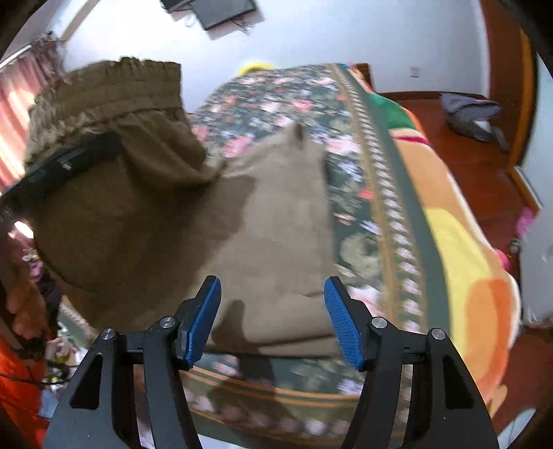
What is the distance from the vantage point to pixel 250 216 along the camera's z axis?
208mm

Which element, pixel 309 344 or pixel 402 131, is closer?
pixel 309 344

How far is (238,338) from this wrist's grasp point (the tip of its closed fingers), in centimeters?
4.4

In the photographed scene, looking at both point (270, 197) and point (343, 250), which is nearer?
point (343, 250)

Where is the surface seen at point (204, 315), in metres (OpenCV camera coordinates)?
(-0.029, 0.038, 0.085)

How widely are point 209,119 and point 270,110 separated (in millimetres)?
345

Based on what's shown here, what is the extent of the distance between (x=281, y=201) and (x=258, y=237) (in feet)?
0.162

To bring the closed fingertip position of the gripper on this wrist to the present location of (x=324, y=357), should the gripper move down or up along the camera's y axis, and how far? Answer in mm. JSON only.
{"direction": "down", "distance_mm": 50}

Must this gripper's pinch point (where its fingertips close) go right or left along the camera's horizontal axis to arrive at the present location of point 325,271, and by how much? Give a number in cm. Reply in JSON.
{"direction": "right", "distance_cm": 4.3}

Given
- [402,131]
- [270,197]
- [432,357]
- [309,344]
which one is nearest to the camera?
[432,357]

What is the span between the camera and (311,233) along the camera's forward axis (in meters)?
0.191

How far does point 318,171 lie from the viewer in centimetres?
24.0

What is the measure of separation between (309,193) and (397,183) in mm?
128

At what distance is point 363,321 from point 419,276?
12.3cm

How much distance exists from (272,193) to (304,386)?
0.597 feet

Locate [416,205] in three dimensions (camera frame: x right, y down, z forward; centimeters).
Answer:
(17.4, -2.9, 20.9)

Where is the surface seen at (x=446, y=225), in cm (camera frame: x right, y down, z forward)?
(19.6, -0.5, 17.9)

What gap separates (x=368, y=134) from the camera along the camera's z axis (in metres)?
0.311

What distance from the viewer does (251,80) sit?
2.242ft

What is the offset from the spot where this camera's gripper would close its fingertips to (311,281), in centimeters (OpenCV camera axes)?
(3.0, 0.3, 2.8)

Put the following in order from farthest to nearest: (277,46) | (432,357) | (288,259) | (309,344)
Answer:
(277,46)
(288,259)
(309,344)
(432,357)

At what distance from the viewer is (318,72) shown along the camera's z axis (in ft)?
1.627

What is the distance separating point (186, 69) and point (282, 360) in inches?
74.62

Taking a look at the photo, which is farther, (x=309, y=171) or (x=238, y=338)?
(x=309, y=171)

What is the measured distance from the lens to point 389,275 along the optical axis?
16.5 cm

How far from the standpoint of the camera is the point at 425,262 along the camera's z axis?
16.0cm

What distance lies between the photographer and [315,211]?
20.9 cm
